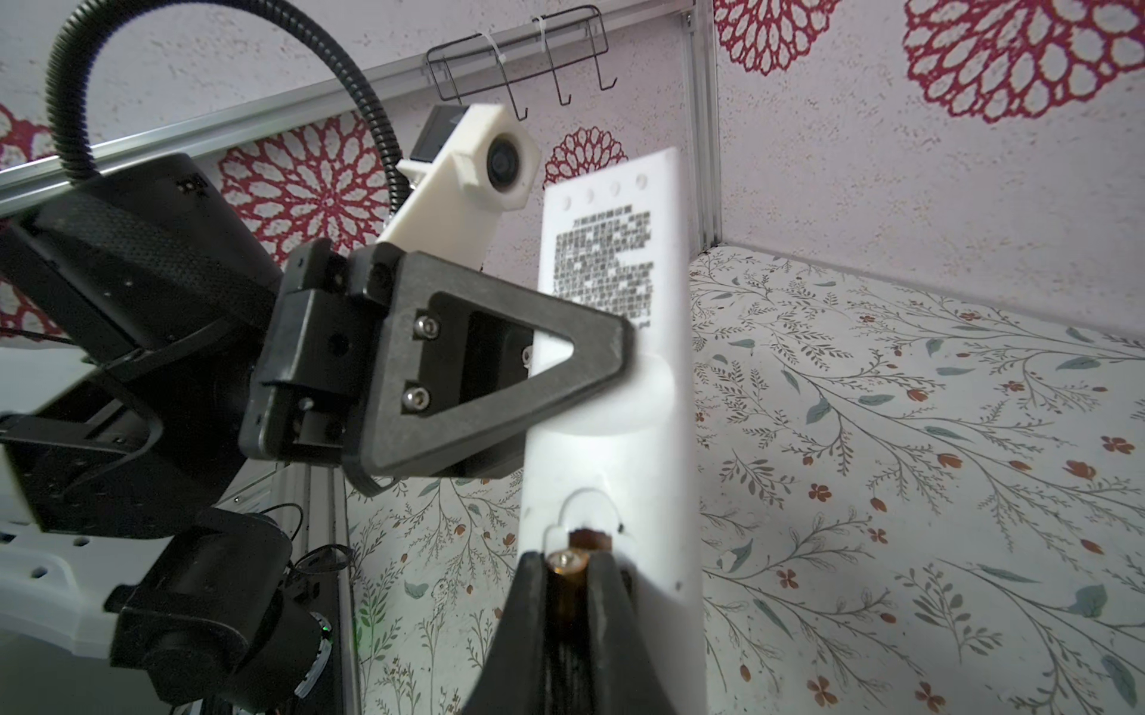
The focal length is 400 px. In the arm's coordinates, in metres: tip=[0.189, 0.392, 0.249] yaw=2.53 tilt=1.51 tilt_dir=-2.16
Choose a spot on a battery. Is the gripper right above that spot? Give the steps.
Battery: at (573, 595)
Spot straight below the gripper: (564, 575)
Error right in the image ≈ 0.004 m
Error up in the image ≈ -0.009 m
Image right, in the arm's axes = (cos(yaw), sin(yaw)) = (cos(2.53), sin(2.53)) = (-0.819, 0.574)
Image up, in the arm's axes = (-sin(yaw), cos(yaw)) = (-0.574, -0.819)
Move = error right × image right + error up × image up = 0.004 × (-0.819, 0.574) + (-0.009) × (-0.574, -0.819) = (0.002, 0.010) m
Goal = tip + move = (0.189, 0.392) + (0.002, 0.010) = (0.191, 0.402) m
Length of the move = √(0.002² + 0.010²) = 0.010 m
Lined up (within 0.02 m)? 0.010 < 0.02, so yes
